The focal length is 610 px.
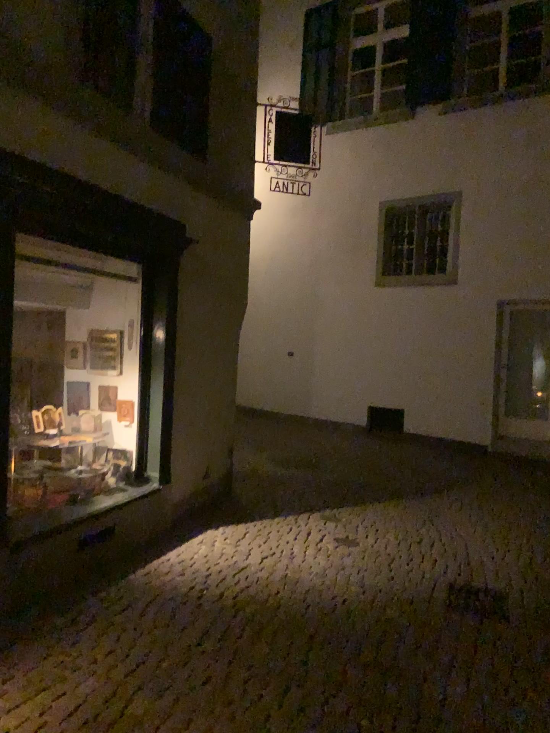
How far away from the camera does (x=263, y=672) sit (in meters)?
2.92

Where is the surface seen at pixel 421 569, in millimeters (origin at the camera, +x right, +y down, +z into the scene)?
(1059, 1520, 4395)

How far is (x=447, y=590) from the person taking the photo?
13.4ft

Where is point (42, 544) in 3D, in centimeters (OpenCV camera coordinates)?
(-133, 107, 351)

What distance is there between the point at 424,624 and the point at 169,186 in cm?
357

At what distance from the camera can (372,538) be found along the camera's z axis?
4918 mm

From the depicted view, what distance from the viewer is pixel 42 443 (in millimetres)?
4238

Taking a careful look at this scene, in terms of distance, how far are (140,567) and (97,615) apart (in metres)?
0.73

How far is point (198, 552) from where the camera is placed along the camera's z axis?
14.3 feet

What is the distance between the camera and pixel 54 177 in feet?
11.1

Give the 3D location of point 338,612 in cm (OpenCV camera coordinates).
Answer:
(38, 150, 361)

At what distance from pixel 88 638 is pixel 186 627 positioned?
1.66 ft

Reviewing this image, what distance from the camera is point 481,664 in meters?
3.16

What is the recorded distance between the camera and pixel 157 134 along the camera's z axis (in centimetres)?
459

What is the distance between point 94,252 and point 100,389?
1.20 metres

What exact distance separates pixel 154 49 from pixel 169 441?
3.01 meters

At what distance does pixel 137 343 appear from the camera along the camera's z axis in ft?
15.6

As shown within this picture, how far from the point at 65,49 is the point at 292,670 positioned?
363cm
